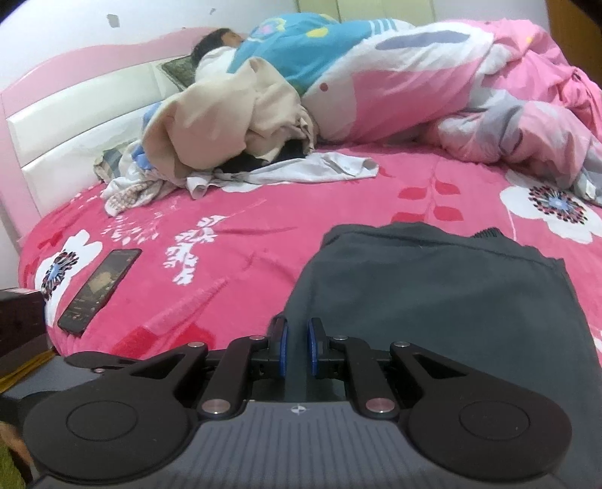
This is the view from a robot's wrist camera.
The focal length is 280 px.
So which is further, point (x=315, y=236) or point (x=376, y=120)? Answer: It would be point (x=376, y=120).
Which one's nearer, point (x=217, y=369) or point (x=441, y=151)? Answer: That would be point (x=217, y=369).
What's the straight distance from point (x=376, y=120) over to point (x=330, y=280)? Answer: They're about 50.3 centimeters apart.
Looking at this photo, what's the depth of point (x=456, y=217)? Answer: Its depth is about 34.3 centimeters.
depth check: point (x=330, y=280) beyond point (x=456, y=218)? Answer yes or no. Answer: no
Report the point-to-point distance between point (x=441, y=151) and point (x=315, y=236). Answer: Close to 41.5 centimeters.
